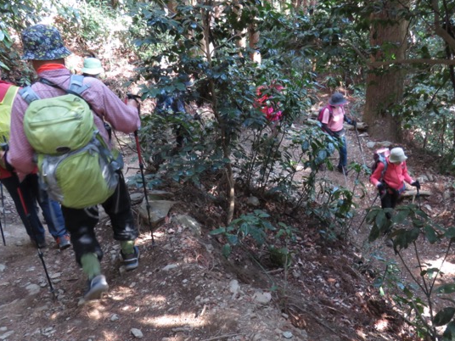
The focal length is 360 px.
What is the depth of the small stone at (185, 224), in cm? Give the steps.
Edges: (172, 215), (201, 232)
Real size ≈ 38.4 cm
Size in the image = √((201 − 172)² + (232 − 215)²) = 34 px
Depth = focal length × real size / size in the image = 360 × 38.4 / 34 = 406.6 cm
